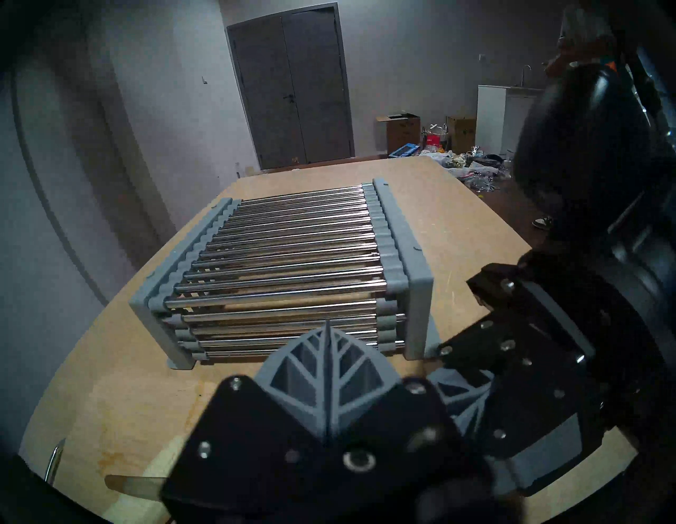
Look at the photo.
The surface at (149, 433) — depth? 0.16 meters
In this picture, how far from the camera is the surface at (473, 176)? 2.42 meters
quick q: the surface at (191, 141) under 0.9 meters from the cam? No
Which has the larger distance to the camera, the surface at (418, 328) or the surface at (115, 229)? The surface at (115, 229)
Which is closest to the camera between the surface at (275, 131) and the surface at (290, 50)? The surface at (290, 50)
